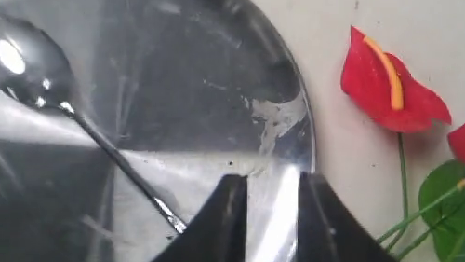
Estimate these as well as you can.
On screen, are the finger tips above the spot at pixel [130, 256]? Yes
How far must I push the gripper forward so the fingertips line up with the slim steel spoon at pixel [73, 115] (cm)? 15 cm
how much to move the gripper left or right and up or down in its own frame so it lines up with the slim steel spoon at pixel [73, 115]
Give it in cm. 12 cm left, 4 cm down
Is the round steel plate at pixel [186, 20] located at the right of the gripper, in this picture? No
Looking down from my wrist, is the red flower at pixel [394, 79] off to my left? No
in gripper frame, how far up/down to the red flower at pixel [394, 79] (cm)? 4 cm down
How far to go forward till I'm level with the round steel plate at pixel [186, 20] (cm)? 20 cm
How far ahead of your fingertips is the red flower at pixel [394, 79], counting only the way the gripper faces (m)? 0.21 m
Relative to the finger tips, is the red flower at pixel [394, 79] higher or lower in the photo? Higher
